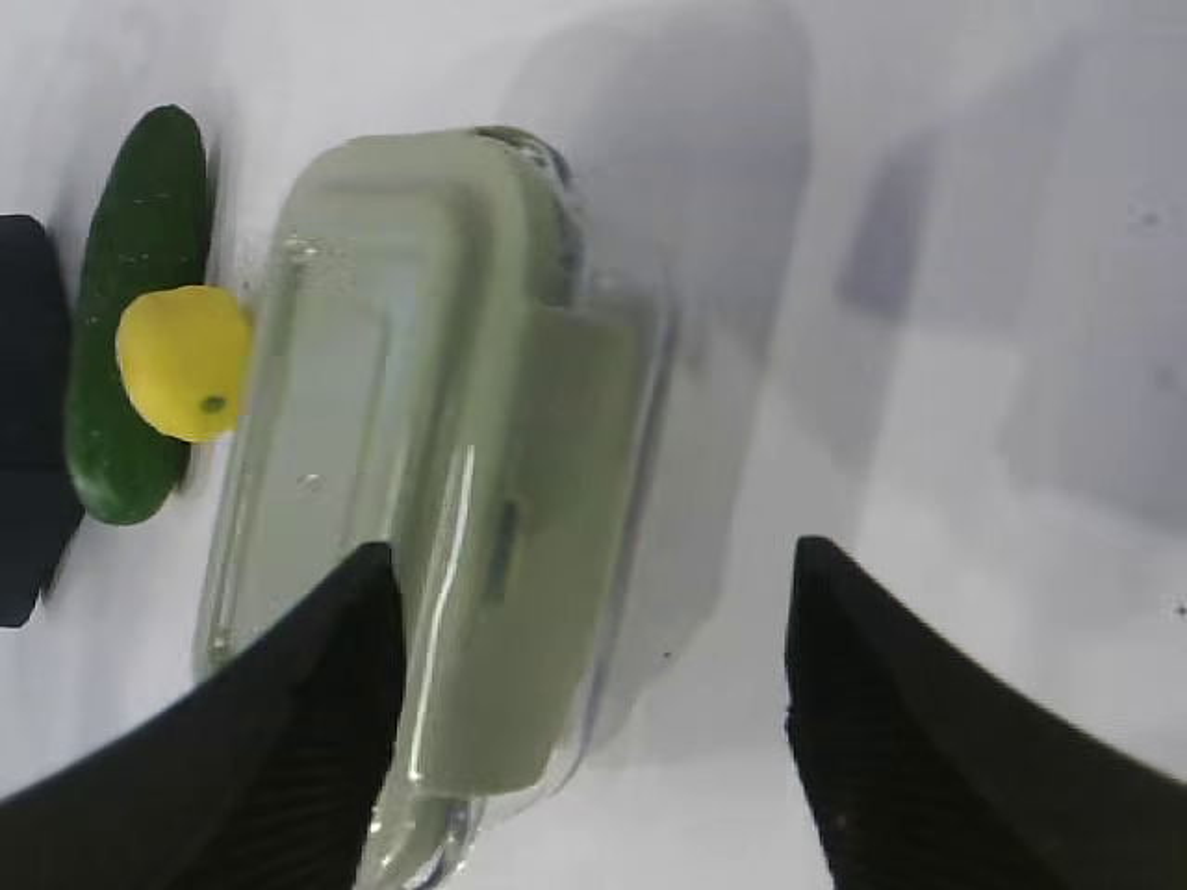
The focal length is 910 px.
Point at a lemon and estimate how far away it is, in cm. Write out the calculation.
Position in the image: (178, 362)
Edges: (164, 434), (197, 285)
Span in the image = √((197 − 164)² + (434 − 285)²) = 153 px
Actual span ≈ 5.3 cm
Distance from the camera = focal length × actual span / span in the image = 910 × 5.3 / 153 = 31.5 cm
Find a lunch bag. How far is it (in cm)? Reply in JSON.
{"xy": [28, 418], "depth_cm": 43.6}
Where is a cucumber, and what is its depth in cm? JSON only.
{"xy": [153, 214], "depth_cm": 36.6}
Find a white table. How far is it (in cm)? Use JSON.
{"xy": [965, 466], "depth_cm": 14.7}
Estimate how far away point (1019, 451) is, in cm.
14.1
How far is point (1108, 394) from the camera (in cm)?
13.3
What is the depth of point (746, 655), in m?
0.172
